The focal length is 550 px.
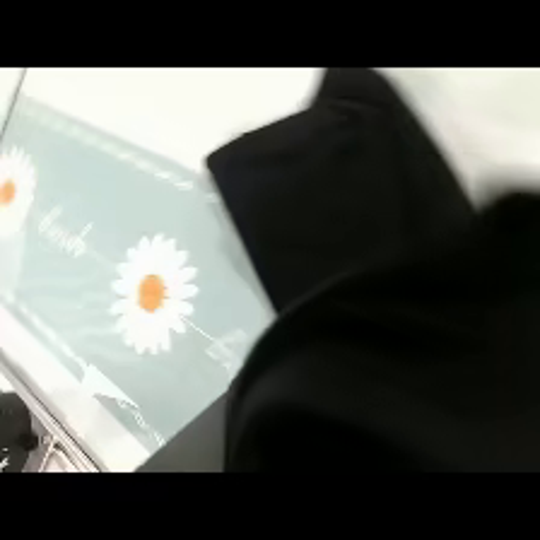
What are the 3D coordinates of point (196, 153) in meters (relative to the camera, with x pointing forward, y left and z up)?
(0.544, 0.037, 0.145)

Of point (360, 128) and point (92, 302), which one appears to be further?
point (92, 302)

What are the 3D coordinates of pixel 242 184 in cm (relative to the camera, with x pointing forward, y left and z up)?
(48.8, -0.7, 10.2)

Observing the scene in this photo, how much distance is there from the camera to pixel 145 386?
55.6 cm

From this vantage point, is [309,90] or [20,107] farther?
[20,107]

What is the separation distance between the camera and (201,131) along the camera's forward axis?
21.37 inches

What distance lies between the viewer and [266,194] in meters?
0.472

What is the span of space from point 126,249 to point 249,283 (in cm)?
17.0

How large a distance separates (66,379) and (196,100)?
340 mm

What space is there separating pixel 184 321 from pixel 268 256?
0.117 metres

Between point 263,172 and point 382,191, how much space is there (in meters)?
0.108

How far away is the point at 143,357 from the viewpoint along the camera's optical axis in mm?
562

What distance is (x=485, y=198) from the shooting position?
377 millimetres

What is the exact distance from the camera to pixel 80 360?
0.621 metres

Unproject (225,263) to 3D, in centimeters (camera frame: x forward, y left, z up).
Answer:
(50.8, 0.8, 3.3)

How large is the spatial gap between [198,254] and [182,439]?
1.273 feet

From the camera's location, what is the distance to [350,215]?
0.427 m

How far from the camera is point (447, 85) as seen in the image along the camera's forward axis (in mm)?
401

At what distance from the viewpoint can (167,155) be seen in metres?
0.568

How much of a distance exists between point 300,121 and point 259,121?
47 mm

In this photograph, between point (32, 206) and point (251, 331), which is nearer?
point (251, 331)
